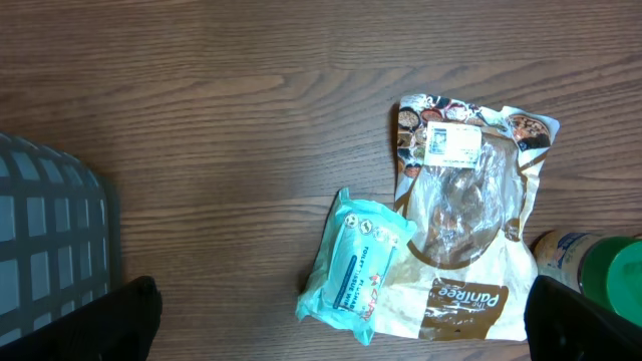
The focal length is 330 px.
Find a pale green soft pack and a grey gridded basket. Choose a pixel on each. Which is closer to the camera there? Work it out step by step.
Pale green soft pack: pixel (366, 231), depth ≈ 29.1 cm
Grey gridded basket: pixel (58, 201), depth ≈ 21.0 cm
Compare the depths: 21.0 < 29.1
Closer: grey gridded basket
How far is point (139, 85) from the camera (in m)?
0.32
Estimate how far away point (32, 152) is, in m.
0.20
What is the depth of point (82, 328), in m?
0.07
